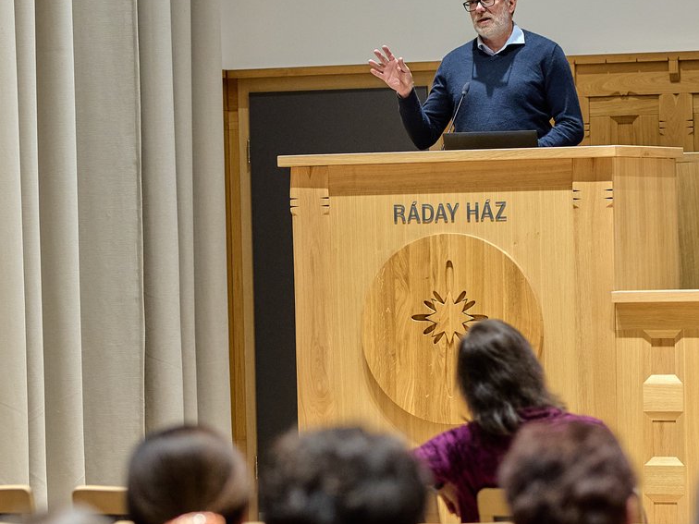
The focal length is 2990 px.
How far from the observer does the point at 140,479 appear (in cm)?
442

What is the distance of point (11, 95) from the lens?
1182 centimetres

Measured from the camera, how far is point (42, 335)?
12545mm

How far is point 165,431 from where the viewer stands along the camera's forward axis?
14.9ft

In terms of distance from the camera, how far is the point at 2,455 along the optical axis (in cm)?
1179

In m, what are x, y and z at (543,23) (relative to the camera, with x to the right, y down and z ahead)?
(0.95, -1.18, 14.73)

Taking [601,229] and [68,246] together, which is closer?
[601,229]

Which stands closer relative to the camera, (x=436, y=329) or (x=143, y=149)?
(x=436, y=329)

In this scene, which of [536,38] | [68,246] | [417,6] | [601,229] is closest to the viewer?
[601,229]

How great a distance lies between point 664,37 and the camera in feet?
47.4

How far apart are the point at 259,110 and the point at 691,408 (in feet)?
22.7

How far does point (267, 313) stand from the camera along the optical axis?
1598cm

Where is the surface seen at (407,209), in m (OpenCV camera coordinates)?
(0.18, -0.17, 9.41)

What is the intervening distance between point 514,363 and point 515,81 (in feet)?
14.0

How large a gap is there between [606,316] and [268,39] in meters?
6.69

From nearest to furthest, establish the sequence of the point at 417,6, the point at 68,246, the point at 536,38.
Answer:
the point at 536,38 < the point at 68,246 < the point at 417,6

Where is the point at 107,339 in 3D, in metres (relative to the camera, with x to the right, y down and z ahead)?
(-1.09, 0.35, 13.41)

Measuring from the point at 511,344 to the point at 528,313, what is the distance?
2577 mm

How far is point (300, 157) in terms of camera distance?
9.52 metres

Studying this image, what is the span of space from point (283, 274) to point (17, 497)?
935 cm

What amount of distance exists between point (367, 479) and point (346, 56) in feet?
37.9

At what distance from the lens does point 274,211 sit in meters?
15.8

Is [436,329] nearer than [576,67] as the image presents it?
Yes
